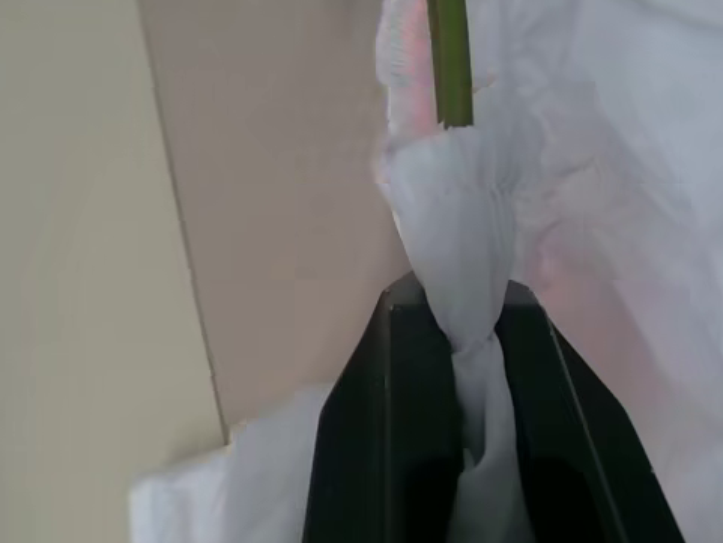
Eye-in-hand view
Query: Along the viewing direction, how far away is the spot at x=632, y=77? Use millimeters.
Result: approximately 204 mm
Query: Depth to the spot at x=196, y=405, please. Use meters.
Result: approximately 0.275 m
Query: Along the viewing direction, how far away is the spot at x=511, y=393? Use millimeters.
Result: approximately 66 mm
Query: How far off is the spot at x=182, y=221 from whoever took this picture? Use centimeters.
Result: approximately 30.0 cm
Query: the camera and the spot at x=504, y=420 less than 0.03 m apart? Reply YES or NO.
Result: NO
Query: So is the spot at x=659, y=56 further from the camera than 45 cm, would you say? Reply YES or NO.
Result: NO
